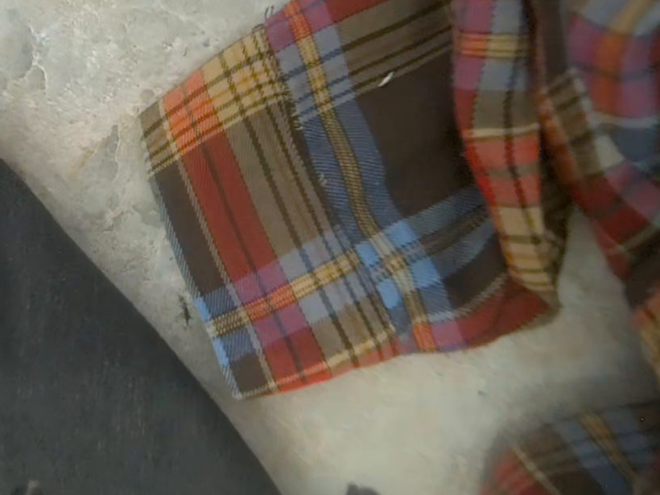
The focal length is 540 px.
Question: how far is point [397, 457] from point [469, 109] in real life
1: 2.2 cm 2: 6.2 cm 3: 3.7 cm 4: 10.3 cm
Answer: 4: 10.3 cm

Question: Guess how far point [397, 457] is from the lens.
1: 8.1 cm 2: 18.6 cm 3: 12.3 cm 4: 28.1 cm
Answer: 2: 18.6 cm

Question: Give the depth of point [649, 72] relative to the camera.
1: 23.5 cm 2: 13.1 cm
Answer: 2: 13.1 cm

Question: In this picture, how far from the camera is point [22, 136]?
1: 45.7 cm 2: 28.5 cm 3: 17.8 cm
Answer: 3: 17.8 cm

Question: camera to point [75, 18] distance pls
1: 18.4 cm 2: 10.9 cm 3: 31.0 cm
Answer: 1: 18.4 cm

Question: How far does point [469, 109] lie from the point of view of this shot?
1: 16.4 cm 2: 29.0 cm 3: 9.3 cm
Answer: 1: 16.4 cm

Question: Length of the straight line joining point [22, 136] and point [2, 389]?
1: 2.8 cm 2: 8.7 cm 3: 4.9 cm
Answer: 2: 8.7 cm

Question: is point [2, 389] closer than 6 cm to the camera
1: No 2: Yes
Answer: 1: No

